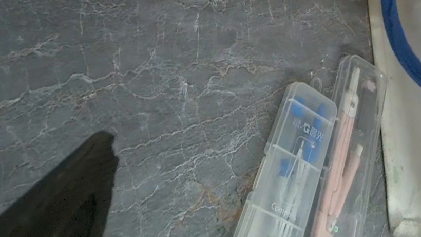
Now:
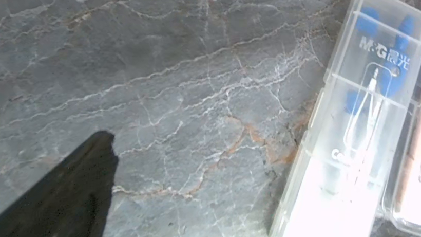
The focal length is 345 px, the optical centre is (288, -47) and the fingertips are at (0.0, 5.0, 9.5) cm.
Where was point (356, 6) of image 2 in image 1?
[290, 95]
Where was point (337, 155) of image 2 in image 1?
[275, 207]
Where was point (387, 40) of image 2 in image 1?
[309, 120]
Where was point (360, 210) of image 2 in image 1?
out of view
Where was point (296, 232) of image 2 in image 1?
out of view
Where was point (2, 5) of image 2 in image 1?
[23, 82]
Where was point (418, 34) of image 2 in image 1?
[329, 116]
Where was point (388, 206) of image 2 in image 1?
out of view
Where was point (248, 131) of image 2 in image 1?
[207, 194]
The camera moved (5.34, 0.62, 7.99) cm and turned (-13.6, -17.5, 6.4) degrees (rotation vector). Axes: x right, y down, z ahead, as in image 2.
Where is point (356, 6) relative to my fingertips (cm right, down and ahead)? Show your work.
Match in image 1: (290, 95)
Lens distortion: small
Without the rotation = (290, 95) rotated by (13.6, 17.5, -6.4) degrees = (407, 4)
Parallax in x = 407 - 356 = 51 px
Pixels from centre = 407 - 288 = 119 px
Depth = (focal length * move right - pixels from centre * move ahead) / parallax = (345 * 5.34 - 119 * 7.99) / 51 = (1842.3 - 950.81) / 51 = 891.49 / 51 = 17.5 cm
Right of the camera: about 3.4 cm
Down from the camera: about 2.5 cm
Offset = (right, down, depth) - fingertips = (3.4, 2.5, 17.5) - (0.0, 5.0, 9.5) = (3.4, -2.5, 8.0) cm
Is that point where the fingertips would close? no
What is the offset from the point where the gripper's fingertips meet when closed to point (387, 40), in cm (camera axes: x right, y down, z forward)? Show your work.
Match in image 1: (309, 120)
Lens distortion: small
Without the rotation = (309, 120) rotated by (13.6, 17.5, -6.4) degrees = (429, 26)
Parallax in x = 429 - 387 = 42 px
Pixels from centre = 429 - 288 = 141 px
Depth = (focal length * move right - pixels from centre * move ahead) / parallax = (345 * 5.34 - 141 * 7.99) / 42 = (1842.3 - 1126.59) / 42 = 715.71 / 42 = 17.0 cm
Right of the camera: about 4.8 cm
Down from the camera: about 4.0 cm
Offset = (right, down, depth) - fingertips = (4.8, 4.0, 17.0) - (0.0, 5.0, 9.5) = (4.8, -1.0, 7.5) cm
Is that point where the fingertips would close? no
